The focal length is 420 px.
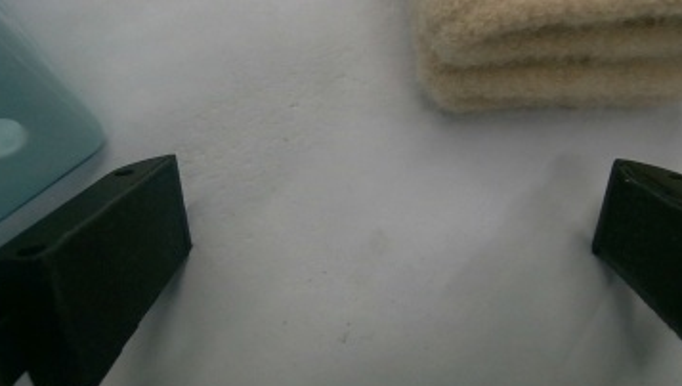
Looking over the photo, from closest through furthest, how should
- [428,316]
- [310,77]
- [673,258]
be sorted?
[673,258]
[428,316]
[310,77]

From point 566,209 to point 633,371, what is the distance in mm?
37

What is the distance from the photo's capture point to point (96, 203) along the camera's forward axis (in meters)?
0.067

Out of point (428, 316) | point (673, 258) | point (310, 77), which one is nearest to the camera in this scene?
point (673, 258)

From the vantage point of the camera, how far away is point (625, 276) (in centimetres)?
7.6

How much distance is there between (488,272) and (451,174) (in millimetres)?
25

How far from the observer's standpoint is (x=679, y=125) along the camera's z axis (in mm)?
106

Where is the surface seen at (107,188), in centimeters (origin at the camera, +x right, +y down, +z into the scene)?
(-3.9, -0.1, 7.2)

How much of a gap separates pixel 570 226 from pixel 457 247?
0.028 meters

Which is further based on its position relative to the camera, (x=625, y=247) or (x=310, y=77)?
(x=310, y=77)

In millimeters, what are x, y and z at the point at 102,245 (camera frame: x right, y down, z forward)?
(-36, 8, 65)

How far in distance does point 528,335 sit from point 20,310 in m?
0.090

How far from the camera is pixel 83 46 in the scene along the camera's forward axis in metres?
0.120

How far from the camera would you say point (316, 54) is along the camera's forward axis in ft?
0.385

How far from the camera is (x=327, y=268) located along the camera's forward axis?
95mm

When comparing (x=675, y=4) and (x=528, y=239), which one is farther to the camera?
(x=528, y=239)

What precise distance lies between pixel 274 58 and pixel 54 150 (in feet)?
0.188

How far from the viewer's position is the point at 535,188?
101 millimetres

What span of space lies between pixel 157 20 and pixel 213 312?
87mm

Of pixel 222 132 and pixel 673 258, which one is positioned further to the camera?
pixel 222 132

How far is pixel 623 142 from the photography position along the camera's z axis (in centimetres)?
10.5

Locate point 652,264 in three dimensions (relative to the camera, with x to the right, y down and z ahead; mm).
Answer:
(54, 12, 68)

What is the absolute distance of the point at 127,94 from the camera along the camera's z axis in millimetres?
114
